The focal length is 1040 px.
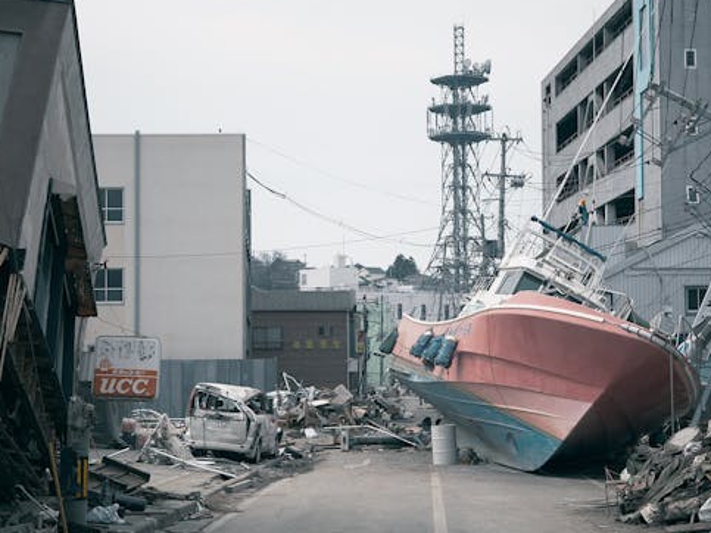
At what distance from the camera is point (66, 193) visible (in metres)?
17.3

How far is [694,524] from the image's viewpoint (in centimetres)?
1437

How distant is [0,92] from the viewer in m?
15.5

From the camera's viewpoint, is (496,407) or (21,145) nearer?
(21,145)

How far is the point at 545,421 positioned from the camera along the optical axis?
23.2 meters

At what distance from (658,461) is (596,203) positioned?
3627 centimetres

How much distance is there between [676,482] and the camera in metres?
15.7

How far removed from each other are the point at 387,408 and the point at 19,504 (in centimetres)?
3386

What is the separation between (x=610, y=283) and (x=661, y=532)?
23.5 metres

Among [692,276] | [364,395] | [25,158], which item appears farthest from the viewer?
[364,395]

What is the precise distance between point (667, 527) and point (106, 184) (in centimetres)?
3625

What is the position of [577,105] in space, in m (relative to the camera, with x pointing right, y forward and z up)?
(11.83, 55.54, 8.57)

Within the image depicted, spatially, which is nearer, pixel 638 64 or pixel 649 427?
pixel 649 427

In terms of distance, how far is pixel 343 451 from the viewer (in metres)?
33.0

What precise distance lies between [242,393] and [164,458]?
3163 mm

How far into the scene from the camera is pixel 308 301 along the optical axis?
66.7m

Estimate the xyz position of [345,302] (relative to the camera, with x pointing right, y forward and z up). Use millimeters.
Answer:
(-660, 66710, -2330)

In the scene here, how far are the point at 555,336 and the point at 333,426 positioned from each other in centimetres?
2020

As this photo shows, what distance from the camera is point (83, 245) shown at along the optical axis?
64.2ft

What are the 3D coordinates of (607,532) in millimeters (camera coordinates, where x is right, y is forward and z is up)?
(3546, 14485, -3742)

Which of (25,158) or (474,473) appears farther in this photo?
(474,473)

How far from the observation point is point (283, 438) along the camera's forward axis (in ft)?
117

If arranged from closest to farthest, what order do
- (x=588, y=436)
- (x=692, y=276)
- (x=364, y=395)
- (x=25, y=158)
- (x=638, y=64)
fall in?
1. (x=25, y=158)
2. (x=588, y=436)
3. (x=692, y=276)
4. (x=638, y=64)
5. (x=364, y=395)
